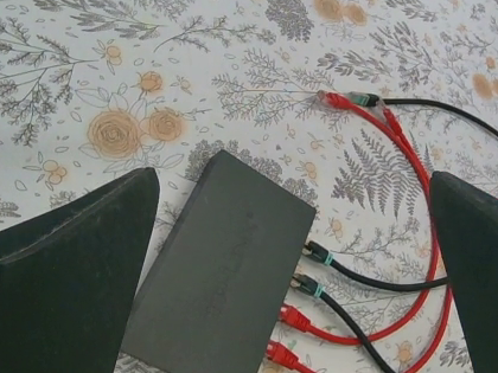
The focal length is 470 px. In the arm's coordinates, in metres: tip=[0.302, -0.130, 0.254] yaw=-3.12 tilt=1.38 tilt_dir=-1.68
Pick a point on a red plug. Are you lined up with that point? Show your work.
Red plug: pixel (278, 353)
Where the gripper would land if it went straight down: (115, 275)
Gap right in the picture ≈ 0.123 m
Gap up in the picture ≈ -0.049 m
Picture right, in the arm's axes = (cos(yaw), sin(yaw)) = (cos(-3.12), sin(-3.12)) = (-1.000, -0.022)
Picture up, in the arm's axes = (-sin(yaw), cos(yaw)) = (0.022, -1.000)
Move = gap right * picture right + gap up * picture up = 0.123 * (-1.000, -0.022) + (-0.049) * (0.022, -1.000) = (-0.124, 0.046) m
Goal = tip + move = (0.302, -0.130) + (-0.124, 0.046) = (0.178, -0.084) m
Distance to move = sqrt((-0.124)^2 + 0.046^2) = 0.132 m
Lined up (within 0.02 m)? 0.132 >= 0.02, so no
